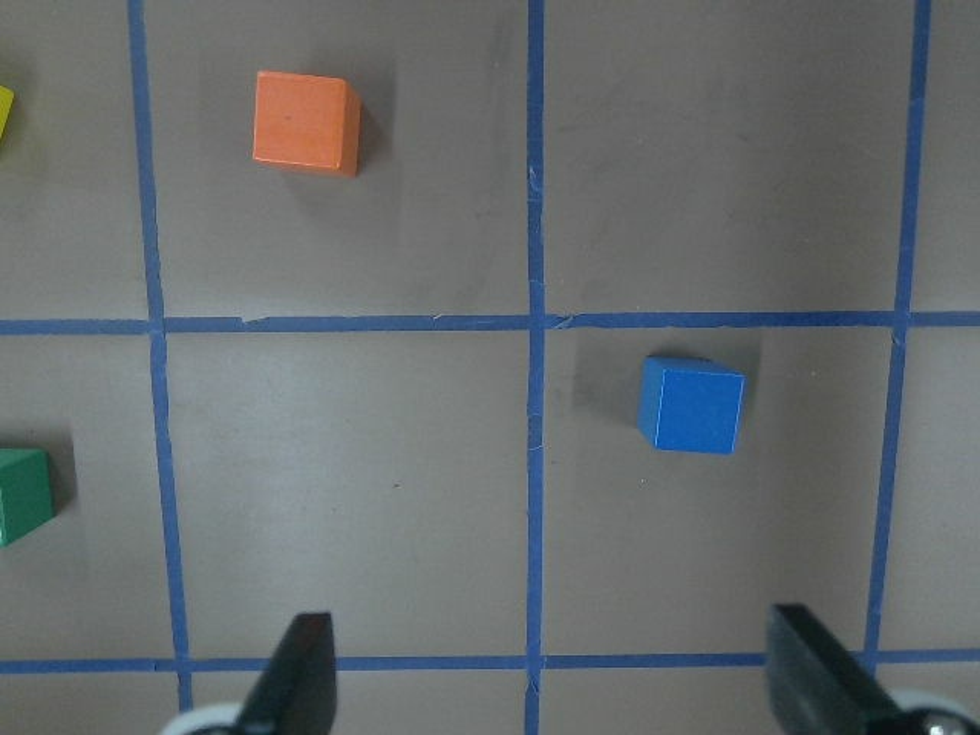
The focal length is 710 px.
Input: If sunlight bounced off a mirror at the blue block @ (692,397) and landed on the orange block @ (308,115), which way in the frame would the reflected light travel, left or right?
Output: Left
Input: To grab the green cube @ (25,486) from the side while staying clear of the blue block @ (692,397), approach from its right or left side, camera's view?
Output: Left
Input: If this photo were flipped left-to-right, would the orange block @ (308,115) be to the left or right of the green cube @ (25,486)?
Output: Left
Input: If this photo were rotated 180 degrees, which would then sit nearer the top edge, the orange block @ (308,115) or the green cube @ (25,486)?
Output: The green cube
